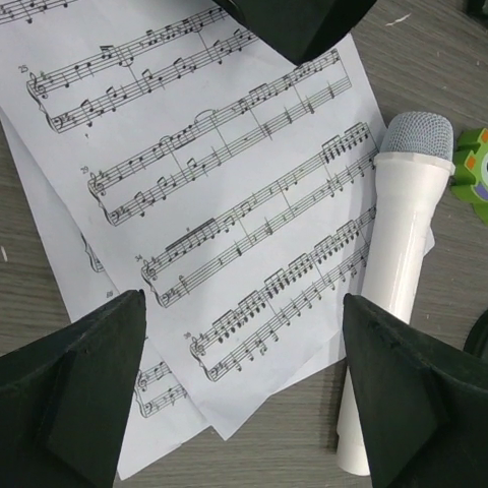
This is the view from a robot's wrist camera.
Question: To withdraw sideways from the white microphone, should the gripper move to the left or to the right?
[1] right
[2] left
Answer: [2] left

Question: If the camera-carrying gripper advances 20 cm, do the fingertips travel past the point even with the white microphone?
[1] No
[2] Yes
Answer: [2] Yes

